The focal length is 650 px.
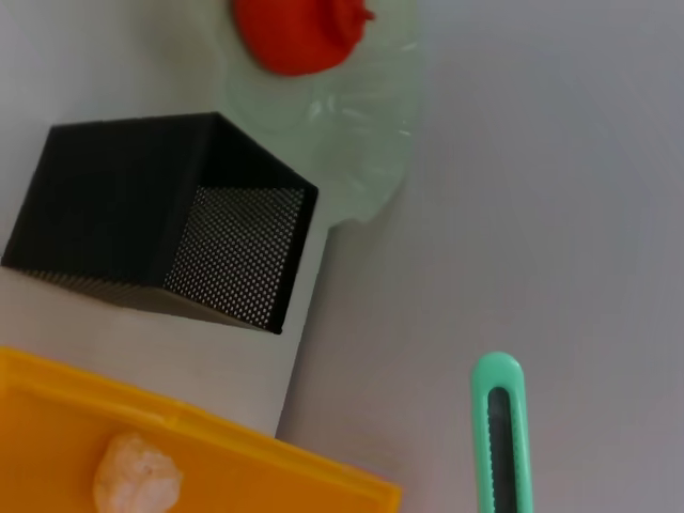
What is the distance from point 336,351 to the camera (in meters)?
0.455

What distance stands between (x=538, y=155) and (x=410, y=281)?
11.7 cm

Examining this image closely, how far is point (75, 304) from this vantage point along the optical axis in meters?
0.323

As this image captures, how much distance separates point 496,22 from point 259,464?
0.355 metres

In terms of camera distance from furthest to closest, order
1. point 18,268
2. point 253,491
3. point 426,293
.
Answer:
point 426,293 > point 253,491 > point 18,268

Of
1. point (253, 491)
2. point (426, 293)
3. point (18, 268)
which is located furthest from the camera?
point (426, 293)

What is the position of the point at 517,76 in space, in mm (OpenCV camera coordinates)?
(116, -125, 447)

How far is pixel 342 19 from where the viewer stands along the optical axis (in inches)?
15.02

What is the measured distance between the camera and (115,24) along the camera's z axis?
332 mm

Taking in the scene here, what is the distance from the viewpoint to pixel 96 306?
0.332m

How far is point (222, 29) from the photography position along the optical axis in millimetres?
387

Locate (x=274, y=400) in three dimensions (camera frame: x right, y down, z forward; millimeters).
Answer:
(-52, 99, 449)

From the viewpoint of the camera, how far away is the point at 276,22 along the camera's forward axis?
377 mm

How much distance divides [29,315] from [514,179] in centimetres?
29.4

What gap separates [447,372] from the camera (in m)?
0.405

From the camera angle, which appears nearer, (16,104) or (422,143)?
(16,104)

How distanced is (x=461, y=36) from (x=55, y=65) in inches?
11.56

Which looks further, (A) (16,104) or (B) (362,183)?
(B) (362,183)

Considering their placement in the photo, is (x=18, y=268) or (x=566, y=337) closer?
(x=18, y=268)

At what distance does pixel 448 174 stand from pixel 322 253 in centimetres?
11.0

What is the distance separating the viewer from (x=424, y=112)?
0.480 meters

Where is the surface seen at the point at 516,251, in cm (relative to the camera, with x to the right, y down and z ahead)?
(10.5, -0.4, 40.6)

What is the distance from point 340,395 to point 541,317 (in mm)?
145
